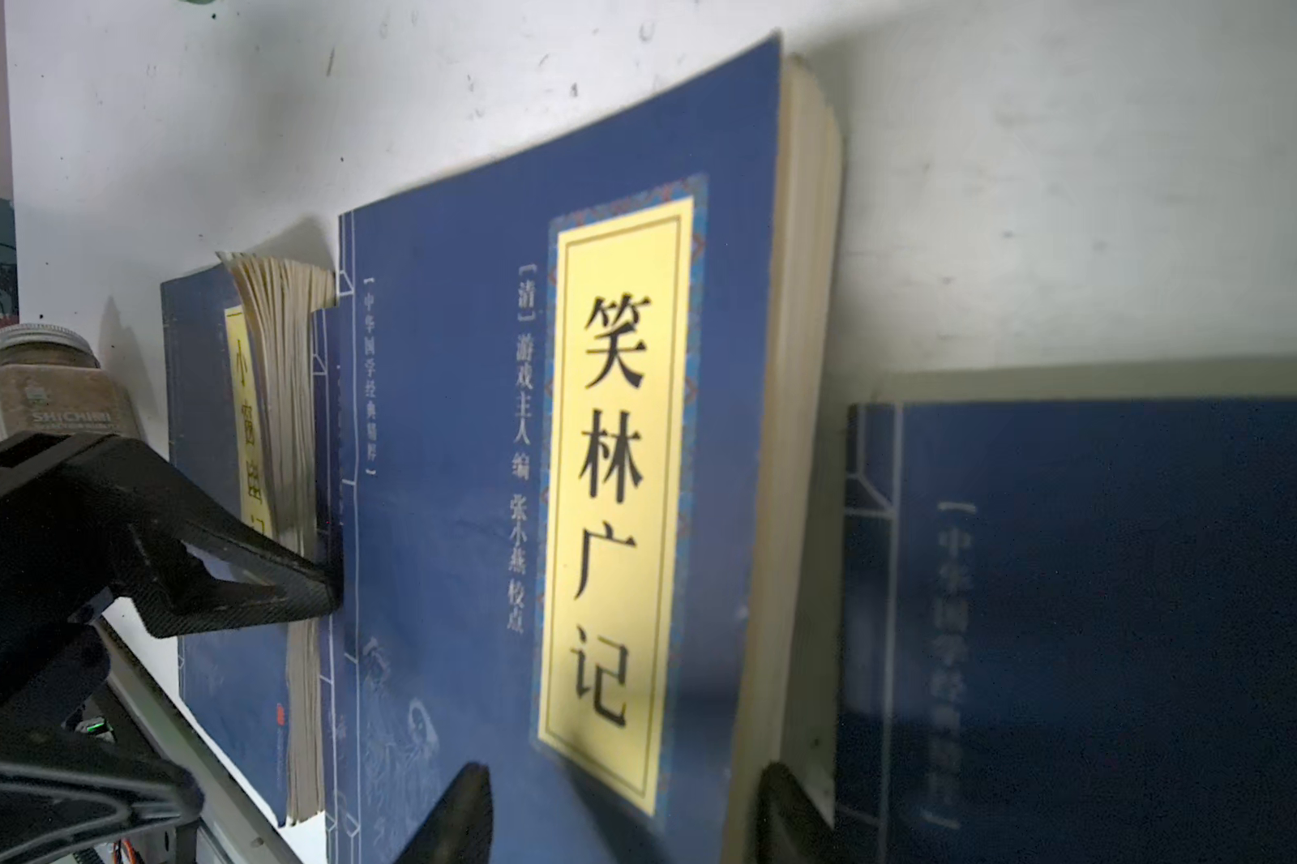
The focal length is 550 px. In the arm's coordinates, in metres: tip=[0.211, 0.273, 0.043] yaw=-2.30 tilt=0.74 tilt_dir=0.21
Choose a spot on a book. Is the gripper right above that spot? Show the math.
Book: at (1119, 727)
Where the gripper would land: (625, 781)
Gap right in the picture ≈ 0.067 m
Gap up in the picture ≈ 0.020 m
Picture right, in the arm's axes = (cos(yaw), sin(yaw)) = (cos(-2.30), sin(-2.30)) = (-0.666, -0.746)
Picture up, in the arm's axes = (-sin(yaw), cos(yaw)) = (0.746, -0.666)
Move = gap right * picture right + gap up * picture up = 0.067 * (-0.666, -0.746) + 0.020 * (0.746, -0.666) = (-0.030, -0.063) m
Goal = tip + move = (0.211, 0.273) + (-0.030, -0.063) = (0.181, 0.210) m
Length of the move = sqrt((-0.030)^2 + (-0.063)^2) = 0.070 m
Lined up (within 0.02 m)? 0.070 >= 0.02, so no
